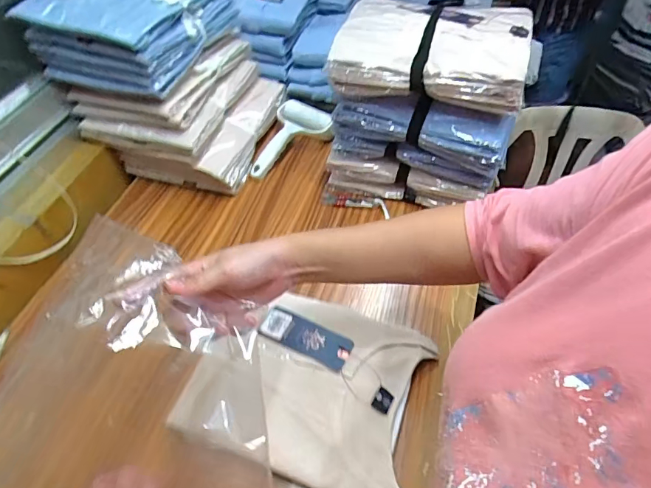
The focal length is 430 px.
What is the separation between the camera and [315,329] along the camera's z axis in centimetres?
55.5

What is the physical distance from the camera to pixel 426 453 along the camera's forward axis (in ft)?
1.63

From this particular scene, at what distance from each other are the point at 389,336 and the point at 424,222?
0.638 ft

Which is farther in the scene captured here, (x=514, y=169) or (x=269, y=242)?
(x=514, y=169)

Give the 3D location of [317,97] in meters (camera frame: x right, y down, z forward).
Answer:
(-0.016, -0.295, 0.875)

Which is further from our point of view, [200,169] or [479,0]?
[479,0]

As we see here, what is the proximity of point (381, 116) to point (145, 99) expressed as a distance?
34.7 cm

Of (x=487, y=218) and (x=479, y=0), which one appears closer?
(x=487, y=218)

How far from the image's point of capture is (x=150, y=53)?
0.60 meters

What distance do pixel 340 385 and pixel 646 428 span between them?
36.9cm

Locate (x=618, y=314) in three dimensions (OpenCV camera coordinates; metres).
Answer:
(0.137, 0.033, 0.203)

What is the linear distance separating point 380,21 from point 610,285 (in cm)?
51.1

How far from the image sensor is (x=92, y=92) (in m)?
0.68

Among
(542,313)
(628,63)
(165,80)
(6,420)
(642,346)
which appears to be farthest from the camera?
(628,63)

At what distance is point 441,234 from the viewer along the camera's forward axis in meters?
0.41

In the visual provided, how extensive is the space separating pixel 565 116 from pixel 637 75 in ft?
2.06

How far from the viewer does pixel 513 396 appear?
244 mm

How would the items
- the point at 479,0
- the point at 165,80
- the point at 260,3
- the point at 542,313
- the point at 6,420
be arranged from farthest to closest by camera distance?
the point at 479,0
the point at 260,3
the point at 165,80
the point at 6,420
the point at 542,313

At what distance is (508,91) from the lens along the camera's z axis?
53.9 cm

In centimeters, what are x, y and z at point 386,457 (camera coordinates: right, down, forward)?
(6.7, 23.4, 47.6)

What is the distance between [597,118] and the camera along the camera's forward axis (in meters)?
1.04

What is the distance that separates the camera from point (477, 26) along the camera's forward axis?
1.922 feet

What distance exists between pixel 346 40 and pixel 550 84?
0.97 metres
